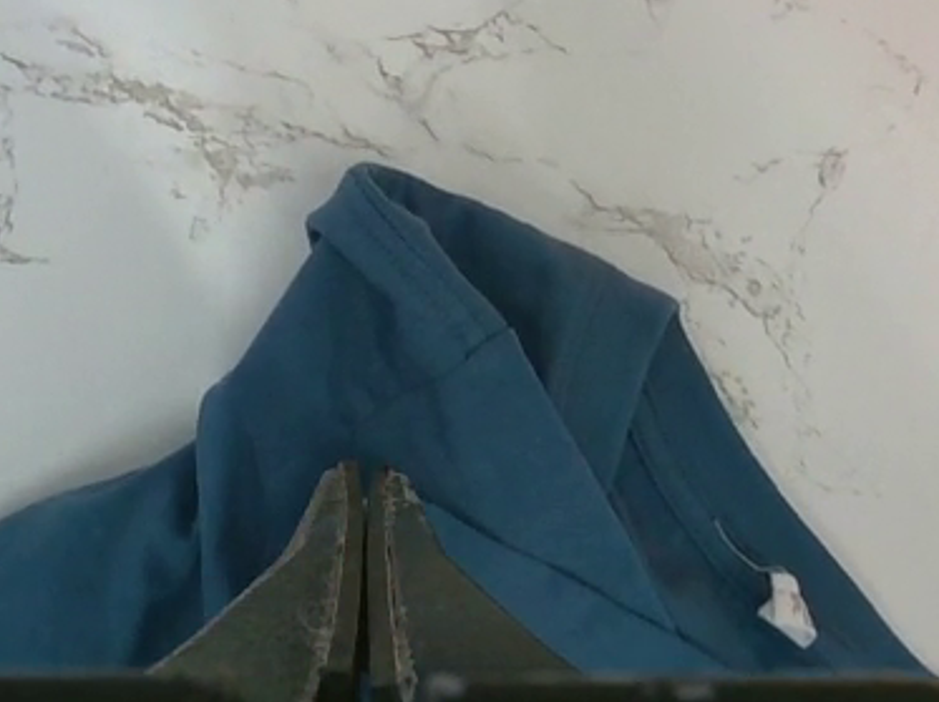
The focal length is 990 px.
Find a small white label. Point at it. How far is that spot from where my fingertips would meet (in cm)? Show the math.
Where the fingertips would meet: at (367, 494), depth ~ 14.9 cm
Small white label: at (784, 612), depth ~ 25.9 cm
Forward = object depth - fingertip depth = 25.9 - 14.9 = 11.0 cm
Right of the fingertips ~ 10.9 cm
Down from the fingertips ~ 4.7 cm
Total distance = sqrt(forward**2 + right**2 + down**2) = sqrt(11.0**2 + 10.9**2 + 4.7**2) = 16.2 cm
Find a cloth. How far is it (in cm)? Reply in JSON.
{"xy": [444, 343], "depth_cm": 23.9}
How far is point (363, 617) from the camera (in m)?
0.094
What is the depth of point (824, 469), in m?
0.275
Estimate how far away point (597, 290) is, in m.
0.255
